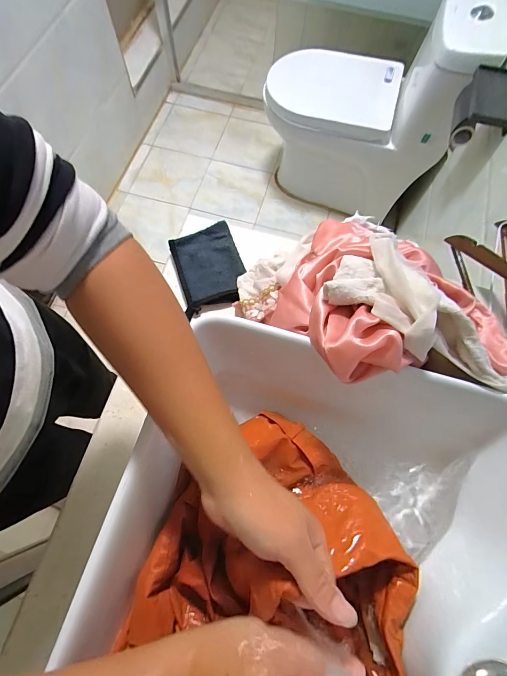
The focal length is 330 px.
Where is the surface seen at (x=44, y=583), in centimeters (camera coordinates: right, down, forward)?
(-23.8, 27.6, 36.2)

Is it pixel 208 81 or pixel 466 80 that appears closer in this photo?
pixel 466 80

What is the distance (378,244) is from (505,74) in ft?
2.912

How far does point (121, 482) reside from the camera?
0.922 feet

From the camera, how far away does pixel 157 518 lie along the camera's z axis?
1.056 ft

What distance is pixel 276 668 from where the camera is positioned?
208mm

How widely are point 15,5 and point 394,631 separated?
1.319 metres

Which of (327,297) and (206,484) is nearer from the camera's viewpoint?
(206,484)

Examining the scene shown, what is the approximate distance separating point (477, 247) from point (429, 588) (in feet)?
1.448

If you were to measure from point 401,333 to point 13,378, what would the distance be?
0.386 m

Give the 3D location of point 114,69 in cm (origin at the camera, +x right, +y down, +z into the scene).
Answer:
(-47.0, -90.5, 110.8)

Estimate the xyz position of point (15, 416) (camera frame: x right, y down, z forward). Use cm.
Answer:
(-24.9, 8.1, 33.6)

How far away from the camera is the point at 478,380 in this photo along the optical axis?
324 mm

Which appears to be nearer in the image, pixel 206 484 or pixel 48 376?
pixel 206 484

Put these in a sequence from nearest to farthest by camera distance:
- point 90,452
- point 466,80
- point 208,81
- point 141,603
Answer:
1. point 141,603
2. point 90,452
3. point 466,80
4. point 208,81

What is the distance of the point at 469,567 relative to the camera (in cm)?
30.5

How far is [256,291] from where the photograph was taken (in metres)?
0.432

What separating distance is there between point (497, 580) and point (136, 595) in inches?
11.99

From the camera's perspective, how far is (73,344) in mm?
516

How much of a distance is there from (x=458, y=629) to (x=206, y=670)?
0.212 meters

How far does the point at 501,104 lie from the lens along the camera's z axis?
84.3 centimetres

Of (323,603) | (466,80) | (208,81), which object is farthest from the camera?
(208,81)

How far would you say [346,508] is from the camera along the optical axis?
331 millimetres
